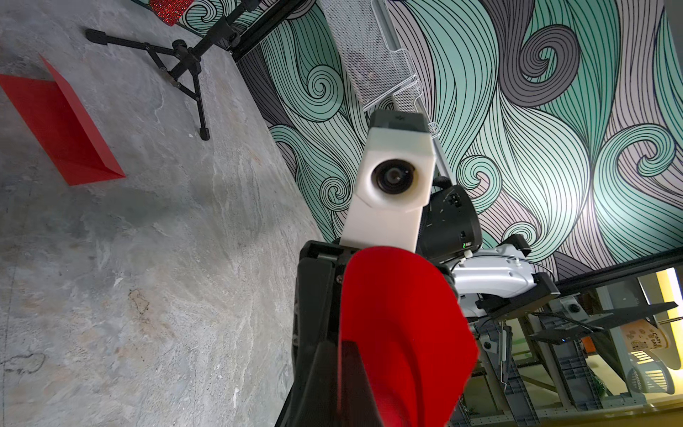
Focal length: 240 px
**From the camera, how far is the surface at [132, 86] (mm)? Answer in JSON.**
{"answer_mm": 375}

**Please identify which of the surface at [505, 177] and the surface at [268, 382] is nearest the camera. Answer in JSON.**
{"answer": "surface at [268, 382]"}

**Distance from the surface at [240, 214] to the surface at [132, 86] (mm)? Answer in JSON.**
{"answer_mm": 249}

